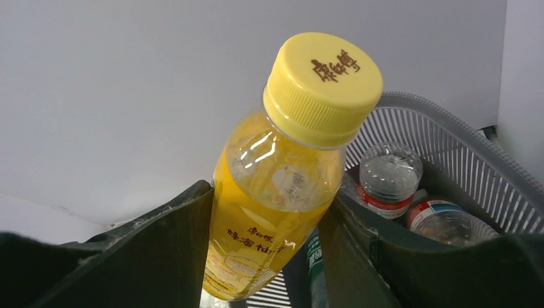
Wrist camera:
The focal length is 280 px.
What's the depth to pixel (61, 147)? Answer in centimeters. around 61.3 cm
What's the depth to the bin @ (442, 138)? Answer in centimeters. around 25.1 cm
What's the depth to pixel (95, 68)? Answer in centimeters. around 43.7 cm
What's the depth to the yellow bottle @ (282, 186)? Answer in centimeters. around 9.5 cm
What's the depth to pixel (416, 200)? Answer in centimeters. around 32.2 cm
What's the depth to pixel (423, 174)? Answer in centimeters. around 32.8 cm
